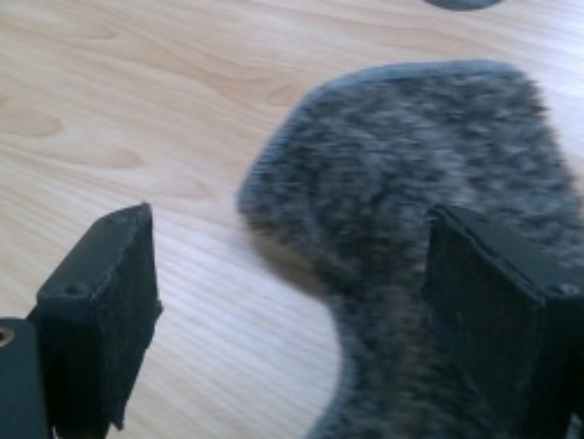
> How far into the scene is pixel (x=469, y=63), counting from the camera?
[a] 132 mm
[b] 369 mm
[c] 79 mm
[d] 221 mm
d
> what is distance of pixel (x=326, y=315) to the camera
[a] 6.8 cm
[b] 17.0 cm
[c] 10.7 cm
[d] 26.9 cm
b
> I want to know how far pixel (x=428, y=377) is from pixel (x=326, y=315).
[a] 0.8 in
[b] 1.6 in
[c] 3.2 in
b
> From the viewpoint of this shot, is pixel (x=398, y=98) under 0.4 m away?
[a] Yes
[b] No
a
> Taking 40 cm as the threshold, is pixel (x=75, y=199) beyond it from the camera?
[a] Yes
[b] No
b
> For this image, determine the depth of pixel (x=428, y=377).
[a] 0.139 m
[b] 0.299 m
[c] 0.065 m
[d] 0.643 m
a
